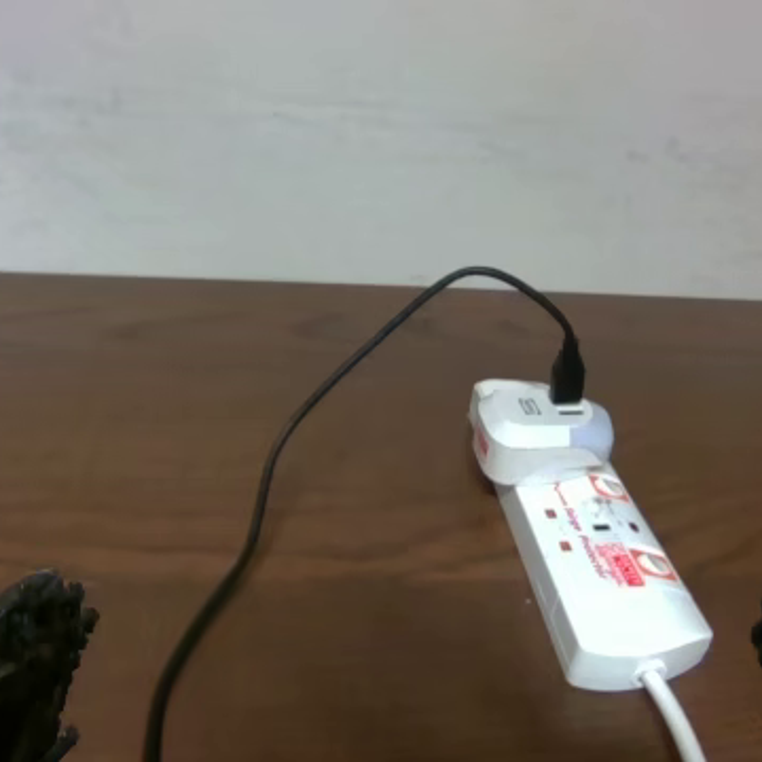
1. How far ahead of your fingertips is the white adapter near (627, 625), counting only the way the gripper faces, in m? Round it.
0.14 m
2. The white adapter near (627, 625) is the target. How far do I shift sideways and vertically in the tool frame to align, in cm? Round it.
right 9 cm / down 14 cm
